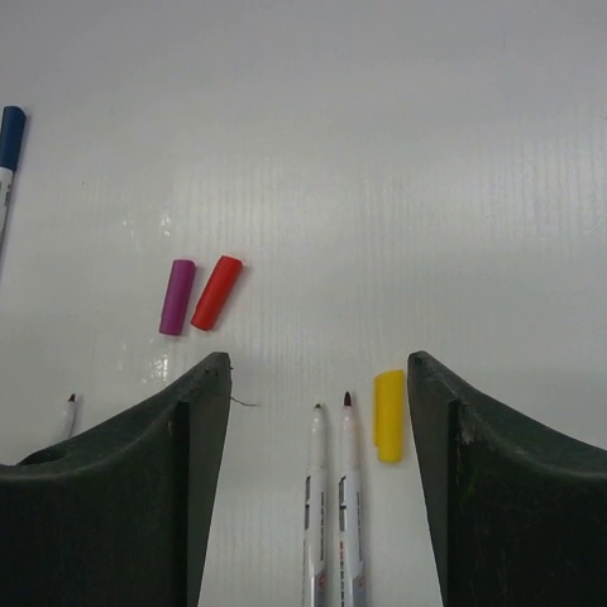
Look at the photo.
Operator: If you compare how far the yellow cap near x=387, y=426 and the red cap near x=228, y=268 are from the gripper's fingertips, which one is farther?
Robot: the red cap
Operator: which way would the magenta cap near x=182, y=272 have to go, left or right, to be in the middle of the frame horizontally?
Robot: right
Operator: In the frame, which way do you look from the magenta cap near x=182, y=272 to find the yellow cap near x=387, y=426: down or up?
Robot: down
